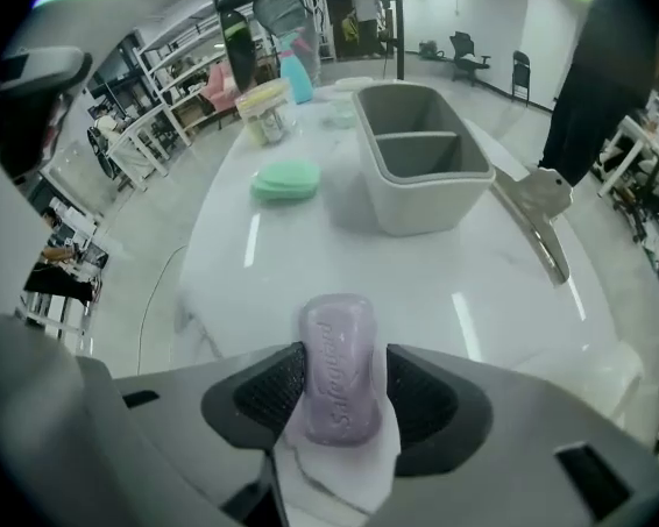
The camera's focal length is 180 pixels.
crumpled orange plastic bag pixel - Not in frame
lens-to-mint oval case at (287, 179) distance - 17.4 cm
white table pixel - (481, 297)
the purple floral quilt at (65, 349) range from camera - Not in this picture
